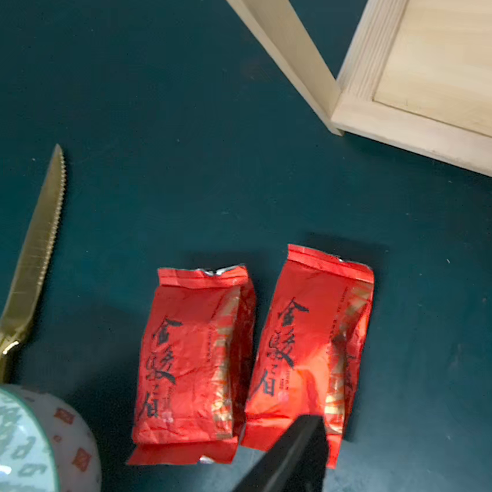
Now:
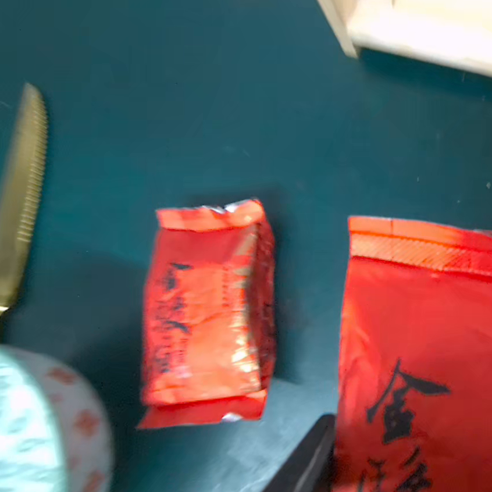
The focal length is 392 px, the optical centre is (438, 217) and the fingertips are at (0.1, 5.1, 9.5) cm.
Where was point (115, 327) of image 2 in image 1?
[113, 365]
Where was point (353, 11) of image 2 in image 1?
[337, 103]
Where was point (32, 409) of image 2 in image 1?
[35, 438]
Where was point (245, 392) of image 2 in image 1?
[220, 438]
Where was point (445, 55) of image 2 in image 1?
[416, 146]
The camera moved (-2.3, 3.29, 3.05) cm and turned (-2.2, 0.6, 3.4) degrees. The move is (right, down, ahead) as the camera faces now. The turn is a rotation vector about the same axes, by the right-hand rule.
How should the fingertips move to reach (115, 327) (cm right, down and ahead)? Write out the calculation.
In image 1: (113, 365)
Lens distortion: small
With the camera's turn undone = (113, 365) rotated by (2.2, -0.6, -3.4) degrees = (120, 368)
Parallax in y = 368 - 327 = 41 px
Pixels from centre = 368 - 217 = 151 px
Depth = (focal length × move down - pixels from centre × move ahead) / parallax = (392 × 3.29 - 151 × 3.05) / 41 = (1289.68 - 460.55) / 41 = 829.13 / 41 = 20.2 cm
Right of the camera ≈ -16.8 cm
Down from the camera ≈ 5.3 cm
From the fingertips = (right, down, depth) - fingertips = (-16.8, 5.3, 20.2) - (0.1, 5.1, 9.5) = (-16.9, 0.2, 10.7) cm
Between the fingers? no
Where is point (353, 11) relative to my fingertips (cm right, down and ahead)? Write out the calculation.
In image 1: (337, 103)
Lens distortion: small
With the camera's turn undone = (337, 103) rotated by (2.2, -0.6, -3.4) degrees = (324, 93)
Parallax in y = 93 - 11 = 82 px
Pixels from centre = 93 - 217 = -124 px
Depth = (focal length × move down - pixels from centre × move ahead) / parallax = (392 × 3.29 - (-124) × 3.05) / 82 = (1289.68 - (-378.2)) / 82 = 1667.88 / 82 = 20.3 cm
Right of the camera ≈ -4.5 cm
Down from the camera ≈ -10.0 cm
From the fingertips = (right, down, depth) - fingertips = (-4.5, -10.0, 20.3) - (0.1, 5.1, 9.5) = (-4.6, -15.1, 10.8) cm
Between the fingers? no
